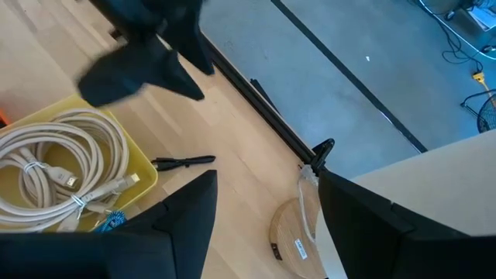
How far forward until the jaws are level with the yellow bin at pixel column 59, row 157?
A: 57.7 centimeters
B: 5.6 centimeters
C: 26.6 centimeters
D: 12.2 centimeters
C
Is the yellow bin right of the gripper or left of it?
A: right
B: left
B
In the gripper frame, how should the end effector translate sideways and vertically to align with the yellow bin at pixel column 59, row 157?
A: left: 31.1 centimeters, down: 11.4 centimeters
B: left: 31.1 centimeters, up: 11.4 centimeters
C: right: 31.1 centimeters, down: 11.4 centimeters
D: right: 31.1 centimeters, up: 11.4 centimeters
A
